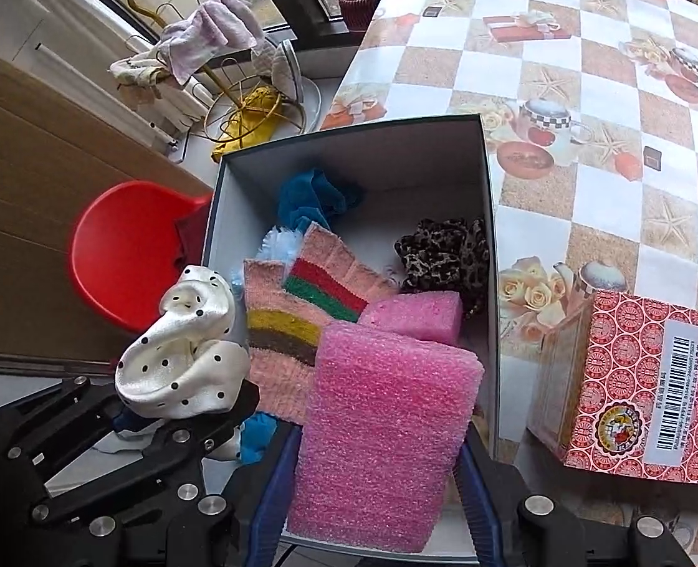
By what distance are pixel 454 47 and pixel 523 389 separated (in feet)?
1.204

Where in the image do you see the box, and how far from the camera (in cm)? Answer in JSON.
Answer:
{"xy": [365, 157], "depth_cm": 29.6}

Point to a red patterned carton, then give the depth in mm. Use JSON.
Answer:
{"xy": [640, 393], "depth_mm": 119}

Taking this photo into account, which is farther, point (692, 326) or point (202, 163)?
point (202, 163)

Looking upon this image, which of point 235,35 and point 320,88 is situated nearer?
point 235,35

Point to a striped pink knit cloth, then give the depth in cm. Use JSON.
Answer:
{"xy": [285, 331], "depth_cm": 27.7}

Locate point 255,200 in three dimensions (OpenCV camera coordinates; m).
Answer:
(-0.087, -0.078, 0.345)

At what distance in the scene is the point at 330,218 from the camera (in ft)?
1.171

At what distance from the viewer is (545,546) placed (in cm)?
5.4

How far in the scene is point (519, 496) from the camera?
0.239ft

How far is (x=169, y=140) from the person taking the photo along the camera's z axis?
1.271 meters

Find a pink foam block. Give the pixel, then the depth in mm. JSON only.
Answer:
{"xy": [383, 429], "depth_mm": 100}

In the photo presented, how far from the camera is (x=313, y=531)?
101mm

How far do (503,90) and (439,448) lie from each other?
0.366 m

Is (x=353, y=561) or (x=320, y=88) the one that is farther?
(x=320, y=88)

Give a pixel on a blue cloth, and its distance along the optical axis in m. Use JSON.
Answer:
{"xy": [311, 198], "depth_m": 0.299}

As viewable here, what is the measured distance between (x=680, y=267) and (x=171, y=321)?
0.368m

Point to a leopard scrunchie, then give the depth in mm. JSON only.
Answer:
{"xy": [440, 258], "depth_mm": 278}

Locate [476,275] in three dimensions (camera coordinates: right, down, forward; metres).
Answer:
(0.086, -0.007, 0.250)

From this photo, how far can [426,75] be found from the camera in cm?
36.7

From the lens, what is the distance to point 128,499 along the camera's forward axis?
0.095 metres

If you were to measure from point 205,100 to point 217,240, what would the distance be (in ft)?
3.942

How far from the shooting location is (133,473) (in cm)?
10.2
